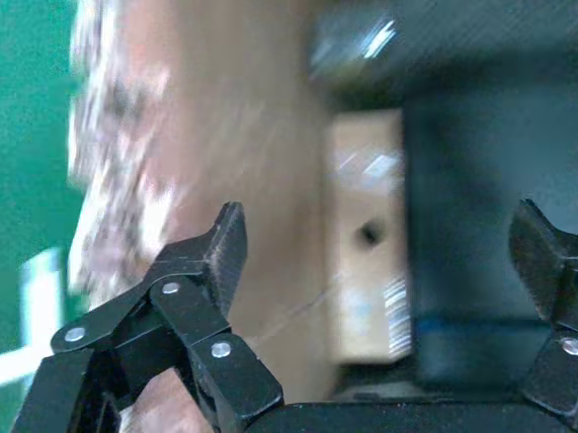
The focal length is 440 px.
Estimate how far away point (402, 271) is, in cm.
31.6
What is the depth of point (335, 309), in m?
0.32
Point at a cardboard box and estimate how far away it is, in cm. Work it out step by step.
Pixel: (369, 252)
Opposite edges: (363, 113), (373, 363)
Apparent size = sqrt((373 - 363)**2 + (363 - 113)**2) = 250 px
True size ~ 18.2 cm
Depth = focal length * true size / apparent size = 440 * 18.2 / 250 = 32.0 cm
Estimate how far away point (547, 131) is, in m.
0.30
